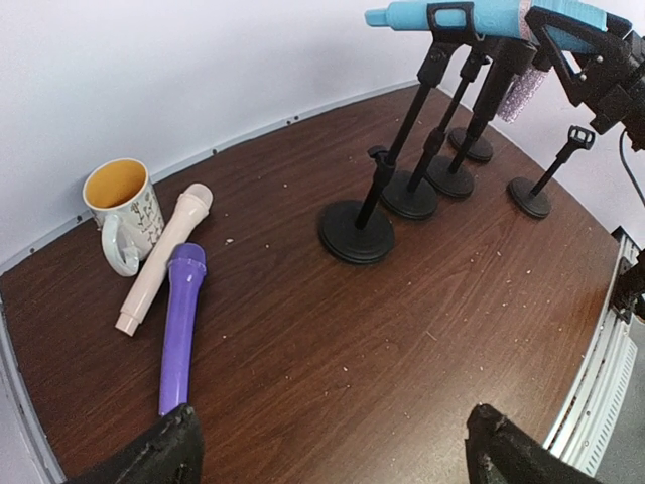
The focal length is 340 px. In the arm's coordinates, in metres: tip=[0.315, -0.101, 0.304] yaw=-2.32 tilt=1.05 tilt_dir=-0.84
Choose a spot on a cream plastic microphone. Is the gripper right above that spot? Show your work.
Cream plastic microphone: at (194, 204)
Spot straight below the gripper: (292, 451)
Gap right in the image ≈ -0.159 m
Gap up in the image ≈ 0.297 m
Image right, in the arm's axes = (cos(yaw), sin(yaw)) = (cos(-2.32), sin(-2.32)) = (-0.681, -0.732)
Image up, in the arm's axes = (-sin(yaw), cos(yaw)) = (0.732, -0.681)
Move = gap right × image right + gap up × image up = -0.159 × (-0.681, -0.732) + 0.297 × (0.732, -0.681) = (0.326, -0.086) m
Goal = tip + move = (0.315, -0.101) + (0.326, -0.086) = (0.641, -0.187) m
Length of the move = √(0.326² + (-0.086)²) = 0.337 m
Lined up (within 0.02 m)? 0.337 ≥ 0.02, so no
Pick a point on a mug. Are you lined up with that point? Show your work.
Mug: at (131, 236)
Spot straight below the gripper: (292, 451)
Gap right in the image ≈ -0.220 m
Gap up in the image ≈ 0.219 m
Image right, in the arm's axes = (cos(yaw), sin(yaw)) = (cos(-2.32), sin(-2.32)) = (-0.681, -0.732)
Image up, in the arm's axes = (-sin(yaw), cos(yaw)) = (0.732, -0.681)
Move = gap right × image right + gap up × image up = -0.220 × (-0.681, -0.732) + 0.219 × (0.732, -0.681) = (0.310, 0.012) m
Goal = tip + move = (0.315, -0.101) + (0.310, 0.012) = (0.625, -0.089) m
Length of the move = √(0.310² + 0.012²) = 0.310 m
Lined up (within 0.02 m)? 0.310 ≥ 0.02, so no
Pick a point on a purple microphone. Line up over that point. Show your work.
Purple microphone: at (186, 266)
Spot straight below the gripper: (292, 451)
Gap right in the image ≈ -0.142 m
Gap up in the image ≈ 0.197 m
Image right, in the arm's axes = (cos(yaw), sin(yaw)) = (cos(-2.32), sin(-2.32)) = (-0.681, -0.732)
Image up, in the arm's axes = (-sin(yaw), cos(yaw)) = (0.732, -0.681)
Move = gap right × image right + gap up × image up = -0.142 × (-0.681, -0.732) + 0.197 × (0.732, -0.681) = (0.241, -0.030) m
Goal = tip + move = (0.315, -0.101) + (0.241, -0.030) = (0.556, -0.131) m
Length of the move = √(0.241² + (-0.030)²) = 0.243 m
Already lined up (within 0.02 m)? 0.243 ≥ 0.02, so no
